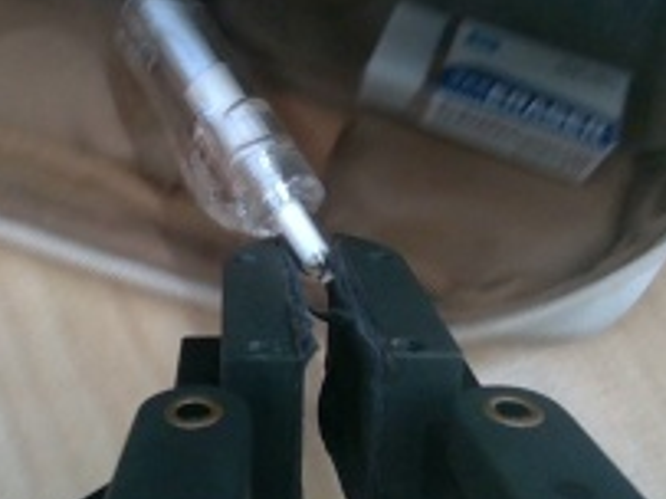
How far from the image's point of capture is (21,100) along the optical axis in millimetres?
133

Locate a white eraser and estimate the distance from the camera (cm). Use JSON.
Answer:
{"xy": [503, 93], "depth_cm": 12.4}

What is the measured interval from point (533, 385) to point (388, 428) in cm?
6.0

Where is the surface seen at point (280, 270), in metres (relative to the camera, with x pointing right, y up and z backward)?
(-0.007, -0.003, -0.089)

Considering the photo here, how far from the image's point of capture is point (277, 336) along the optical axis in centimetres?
7.5

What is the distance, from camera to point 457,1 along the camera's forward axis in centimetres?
13.5

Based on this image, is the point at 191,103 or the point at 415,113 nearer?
the point at 191,103

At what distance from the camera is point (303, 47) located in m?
0.14

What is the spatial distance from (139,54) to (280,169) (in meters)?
0.04

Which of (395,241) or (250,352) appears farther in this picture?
(395,241)

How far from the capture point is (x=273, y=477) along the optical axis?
0.07 meters

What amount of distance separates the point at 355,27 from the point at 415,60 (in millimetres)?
17

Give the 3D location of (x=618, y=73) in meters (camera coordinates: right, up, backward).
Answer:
(0.048, 0.030, -0.128)

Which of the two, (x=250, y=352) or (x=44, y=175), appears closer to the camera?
(x=250, y=352)

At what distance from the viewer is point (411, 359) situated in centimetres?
7.3

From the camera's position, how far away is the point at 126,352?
12.3cm

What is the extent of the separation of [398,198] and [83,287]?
59mm

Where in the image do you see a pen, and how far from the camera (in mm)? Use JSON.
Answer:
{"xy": [208, 109], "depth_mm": 103}

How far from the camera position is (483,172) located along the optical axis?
0.428 ft
